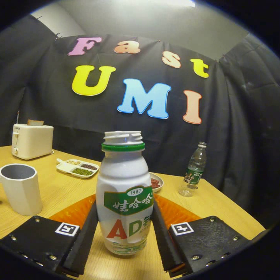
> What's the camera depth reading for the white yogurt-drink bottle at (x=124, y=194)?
Estimated at 8.9 centimetres.
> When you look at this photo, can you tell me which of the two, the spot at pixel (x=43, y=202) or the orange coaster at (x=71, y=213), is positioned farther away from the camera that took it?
The spot at pixel (x=43, y=202) is farther.
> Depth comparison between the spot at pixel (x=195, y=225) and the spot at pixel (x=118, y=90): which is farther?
The spot at pixel (x=118, y=90).
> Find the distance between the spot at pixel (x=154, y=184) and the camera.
About 41.1 centimetres from the camera.
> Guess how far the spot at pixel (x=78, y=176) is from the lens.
I'd estimate 35.8 centimetres.
